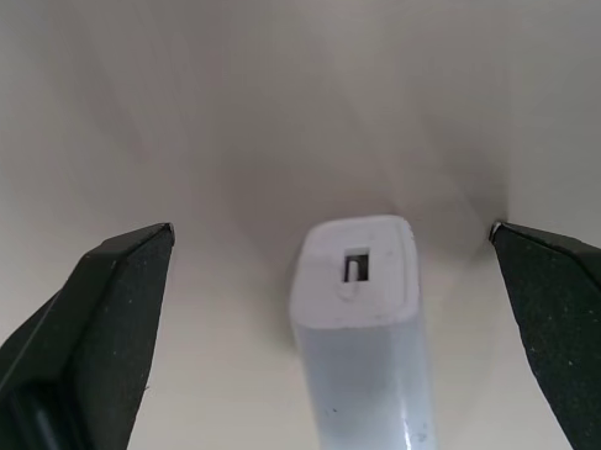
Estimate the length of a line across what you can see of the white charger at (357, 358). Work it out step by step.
Actual span ≈ 2.2 cm
Edges: (304, 364), (424, 352)
Span in the image = √((424 - 304)² + (364 - 352)²) = 121 px
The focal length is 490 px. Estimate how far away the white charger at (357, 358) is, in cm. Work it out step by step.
Depth = focal length · actual span / span in the image = 490 · 2.2 / 121 = 8.9 cm
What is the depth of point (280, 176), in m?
0.112
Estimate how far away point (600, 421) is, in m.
0.069
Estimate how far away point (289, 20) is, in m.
0.095
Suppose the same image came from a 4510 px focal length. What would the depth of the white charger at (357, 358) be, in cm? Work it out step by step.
Depth = focal length · actual span / span in the image = 4510 · 2.2 / 121 = 82.0 cm
